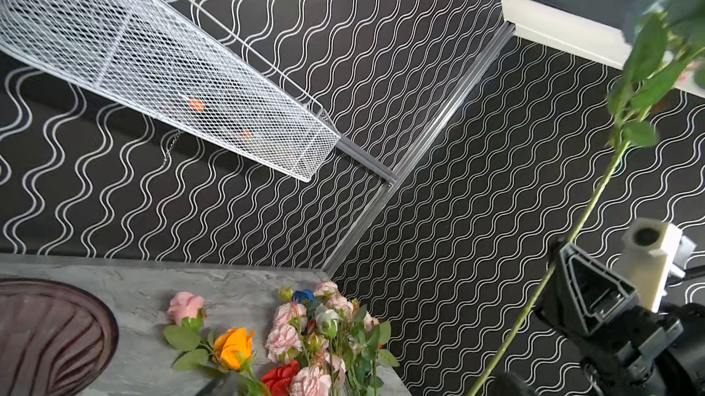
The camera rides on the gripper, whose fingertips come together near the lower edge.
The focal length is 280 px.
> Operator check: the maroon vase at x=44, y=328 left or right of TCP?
Left
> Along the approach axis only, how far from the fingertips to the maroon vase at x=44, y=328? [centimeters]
Approximately 8.7 centimeters
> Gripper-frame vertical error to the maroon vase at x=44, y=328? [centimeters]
Down by 6.6 centimeters
